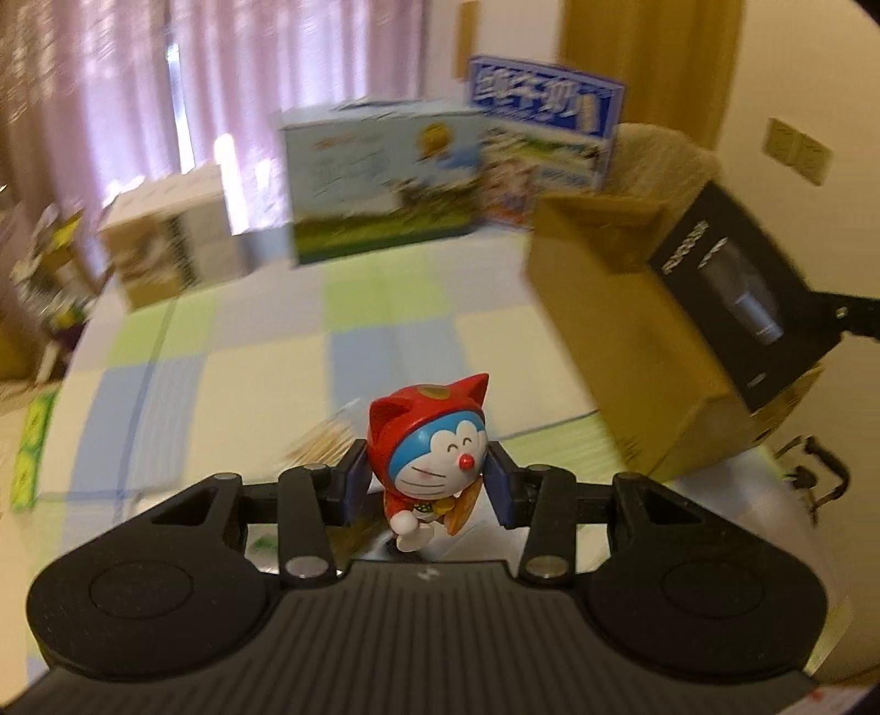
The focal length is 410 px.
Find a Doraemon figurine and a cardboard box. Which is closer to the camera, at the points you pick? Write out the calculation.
Doraemon figurine: at (426, 440), depth ≈ 12.9 cm
Cardboard box: at (383, 175), depth ≈ 50.4 cm
Compare the depths: 12.9 < 50.4
Closer to the camera: Doraemon figurine
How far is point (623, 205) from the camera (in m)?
0.488
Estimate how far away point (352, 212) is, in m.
0.524
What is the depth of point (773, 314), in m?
0.171
